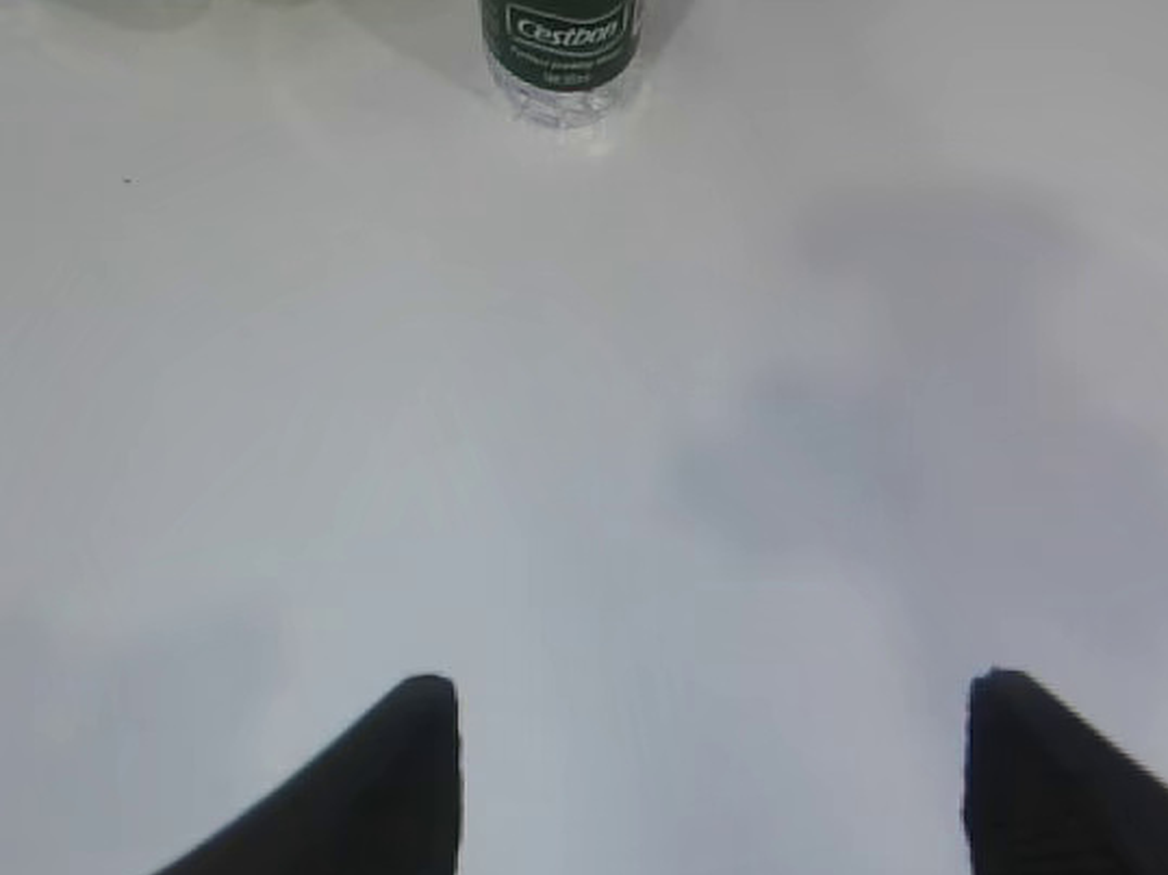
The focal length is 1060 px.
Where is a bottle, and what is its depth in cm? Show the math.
Position in the image: (561, 37)
Endpoints: (489, 55), (635, 55)
Span in pixels = 635 - 489 = 146 px
Real span ≈ 5.3 cm
Distance = focal length * real span / span in pixels = 1060 * 5.3 / 146 = 38.5 cm
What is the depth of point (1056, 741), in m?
0.10
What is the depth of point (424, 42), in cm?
42.7
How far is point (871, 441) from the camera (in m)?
0.40
